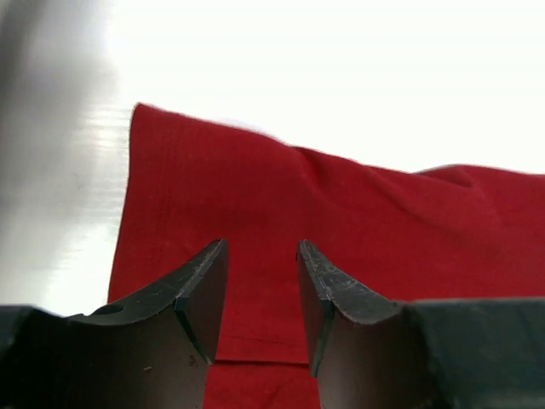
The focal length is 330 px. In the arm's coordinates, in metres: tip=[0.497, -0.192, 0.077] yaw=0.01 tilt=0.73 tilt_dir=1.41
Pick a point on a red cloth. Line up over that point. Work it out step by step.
Red cloth: pixel (358, 221)
Going straight down, the gripper lands at: (253, 224)
Error right in the picture ≈ 0.063 m
Error up in the picture ≈ -0.001 m
Picture right, in the arm's axes = (cos(yaw), sin(yaw)) = (cos(0.01), sin(0.01)) = (1.000, 0.010)
Picture up, in the arm's axes = (-sin(yaw), cos(yaw)) = (-0.010, 1.000)
Move = error right × picture right + error up × picture up = 0.063 × (1.000, 0.010) + (-0.001) × (-0.010, 1.000) = (0.063, 0.000) m
Goal = tip + move = (0.497, -0.192) + (0.063, 0.000) = (0.560, -0.192) m
Distance to move = √(0.063² + 0.000²) = 0.063 m
Already lined up (within 0.02 m)? 0.063 ≥ 0.02, so no
